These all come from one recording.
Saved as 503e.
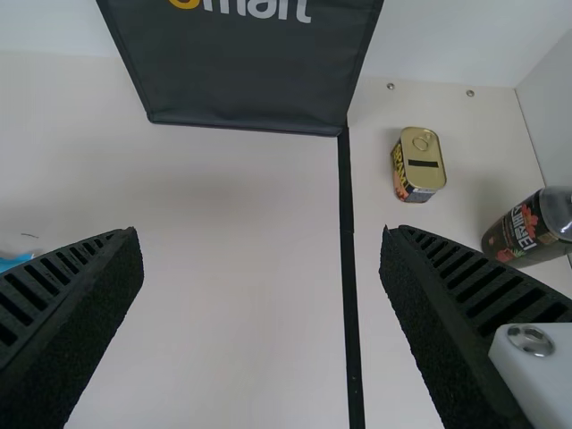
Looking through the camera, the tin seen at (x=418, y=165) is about 47.3cm away.
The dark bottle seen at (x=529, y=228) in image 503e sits 39.1cm from the camera.
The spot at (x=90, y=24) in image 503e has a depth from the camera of 53.1cm.
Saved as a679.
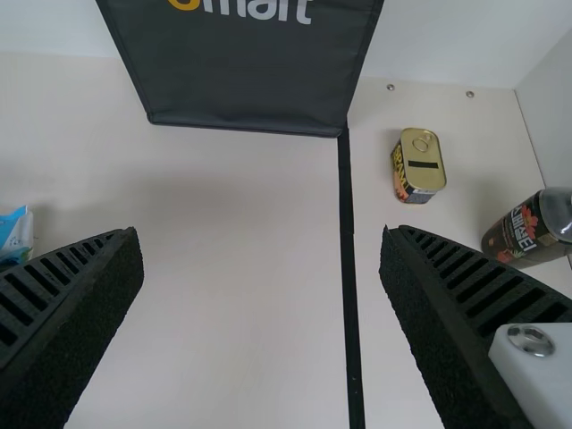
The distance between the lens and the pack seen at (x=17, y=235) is 39.7cm.
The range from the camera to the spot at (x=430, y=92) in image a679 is 59.8cm.
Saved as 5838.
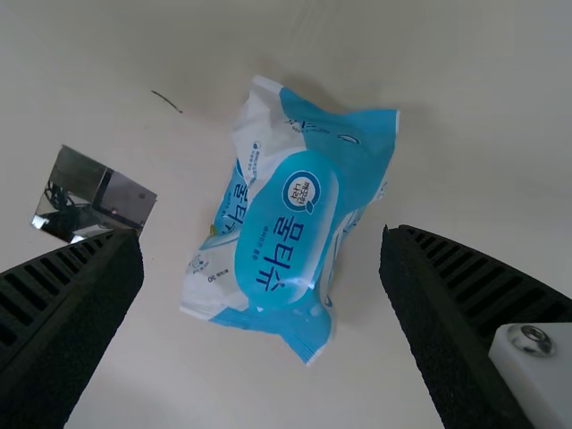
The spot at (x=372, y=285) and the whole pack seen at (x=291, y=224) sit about 9.1cm from each other.
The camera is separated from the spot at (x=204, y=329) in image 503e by 40.9cm.
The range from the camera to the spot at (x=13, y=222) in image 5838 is 23.6cm.
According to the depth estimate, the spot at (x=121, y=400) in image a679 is 37.2cm from the camera.
